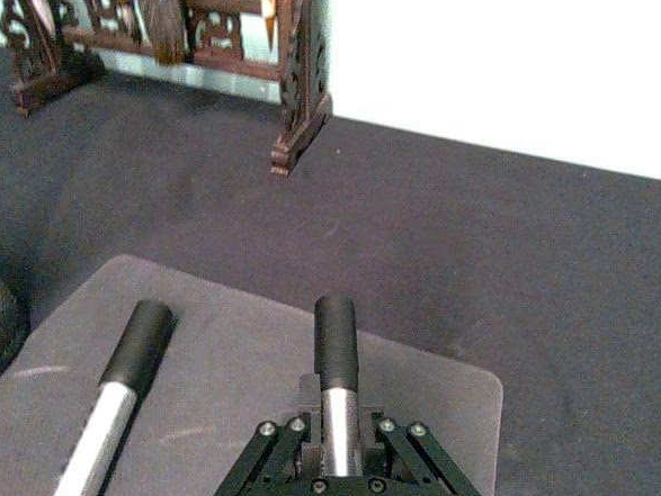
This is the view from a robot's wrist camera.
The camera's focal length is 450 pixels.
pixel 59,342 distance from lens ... 22.1 centimeters
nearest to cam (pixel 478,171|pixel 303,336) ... pixel 303,336
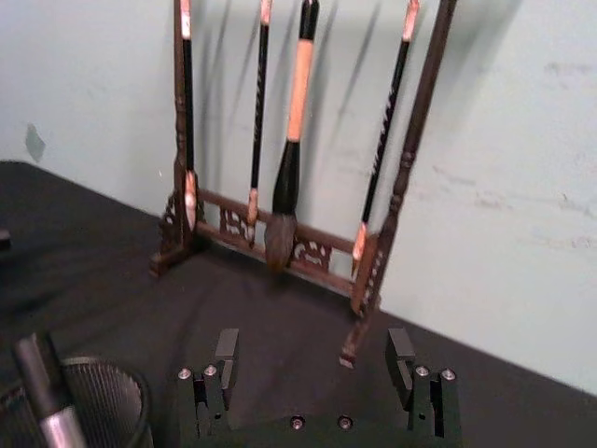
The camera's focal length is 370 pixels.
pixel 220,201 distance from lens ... 42.1 centimeters
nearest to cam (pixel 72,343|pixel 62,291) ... pixel 72,343
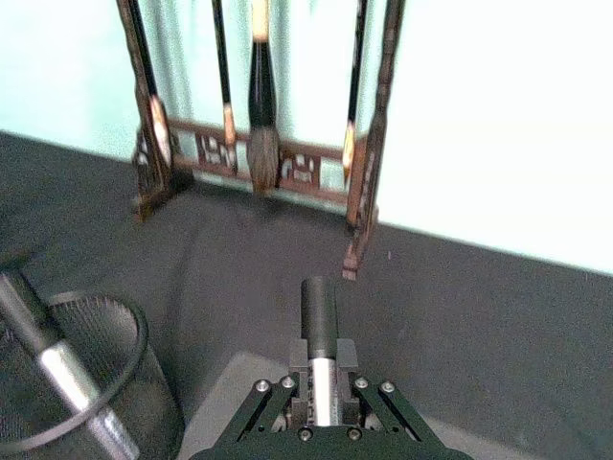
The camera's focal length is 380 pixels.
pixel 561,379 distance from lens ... 27.7 centimeters
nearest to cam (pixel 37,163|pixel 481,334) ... pixel 481,334
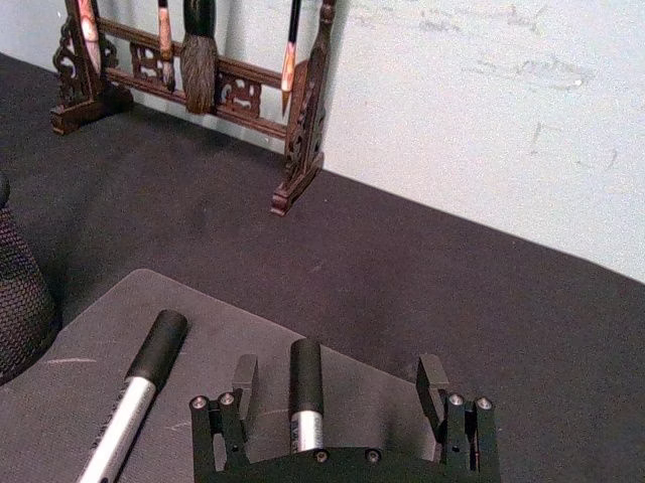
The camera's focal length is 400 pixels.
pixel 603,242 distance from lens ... 36.6 centimeters
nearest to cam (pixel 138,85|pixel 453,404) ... pixel 453,404
